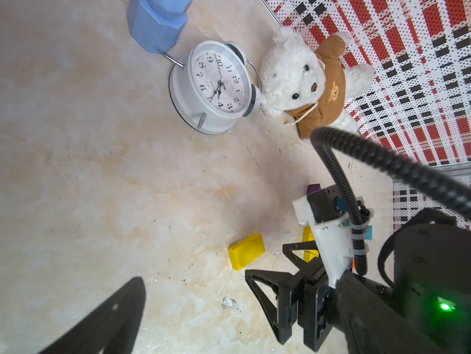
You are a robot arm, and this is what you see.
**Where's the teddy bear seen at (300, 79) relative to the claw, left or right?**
right

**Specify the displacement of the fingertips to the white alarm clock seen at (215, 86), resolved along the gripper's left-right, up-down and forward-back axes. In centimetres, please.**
3.5 to the left; 6.7 up; 23.4 forward

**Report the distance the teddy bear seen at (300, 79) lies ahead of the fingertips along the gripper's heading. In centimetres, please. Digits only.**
31.1

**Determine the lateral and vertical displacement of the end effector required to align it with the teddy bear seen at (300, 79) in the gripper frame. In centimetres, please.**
10.3 to the right; 7.0 up

